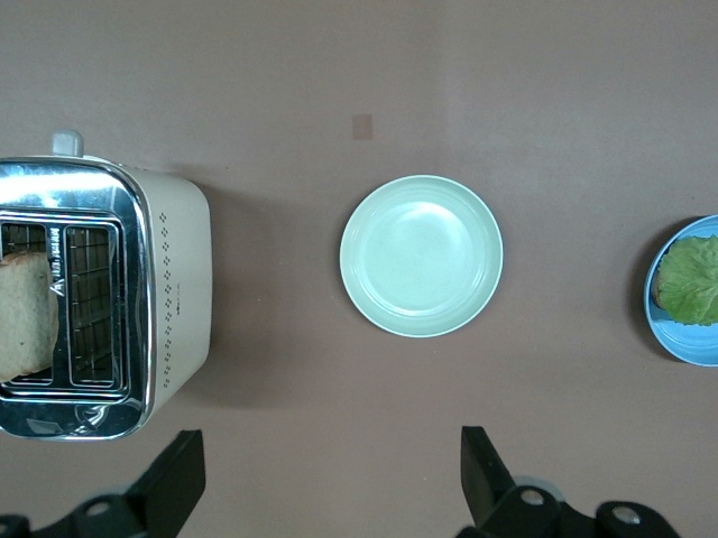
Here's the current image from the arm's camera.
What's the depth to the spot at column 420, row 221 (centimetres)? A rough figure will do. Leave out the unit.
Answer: 54
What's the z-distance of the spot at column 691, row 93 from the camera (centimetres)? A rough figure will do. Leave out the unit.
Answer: 54
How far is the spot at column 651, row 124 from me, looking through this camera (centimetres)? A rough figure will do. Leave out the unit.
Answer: 54
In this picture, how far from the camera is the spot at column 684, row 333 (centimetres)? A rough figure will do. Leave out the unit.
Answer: 57
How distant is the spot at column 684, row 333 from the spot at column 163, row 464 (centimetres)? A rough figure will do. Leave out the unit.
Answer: 65
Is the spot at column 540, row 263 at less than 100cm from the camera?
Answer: yes
